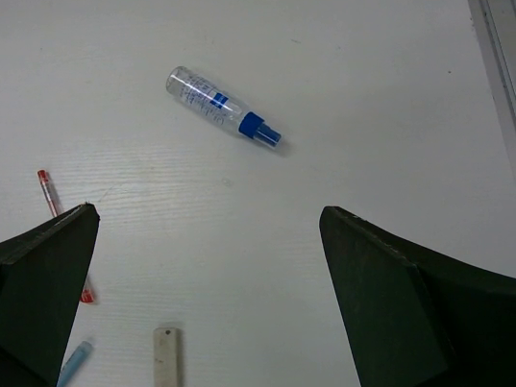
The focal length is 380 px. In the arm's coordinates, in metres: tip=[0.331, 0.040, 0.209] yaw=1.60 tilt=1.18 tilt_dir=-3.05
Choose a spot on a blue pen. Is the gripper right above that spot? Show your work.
Blue pen: pixel (82, 351)
Where the gripper would land: (244, 256)
Error right in the image ≈ -0.149 m
Error up in the image ≈ -0.083 m
Image right, in the arm's axes = (cos(yaw), sin(yaw)) = (cos(1.60), sin(1.60)) = (-0.029, 1.000)
Image up, in the arm's axes = (-sin(yaw), cos(yaw)) = (-1.000, -0.029)
Move = error right * image right + error up * image up = -0.149 * (-0.029, 1.000) + (-0.083) * (-1.000, -0.029) = (0.087, -0.147) m
New position = tip + move = (0.331, 0.040) + (0.087, -0.147) = (0.418, -0.107) m
Length of the move = sqrt(0.087^2 + (-0.147)^2) = 0.171 m
Lined up (within 0.02 m)? 0.171 >= 0.02, so no
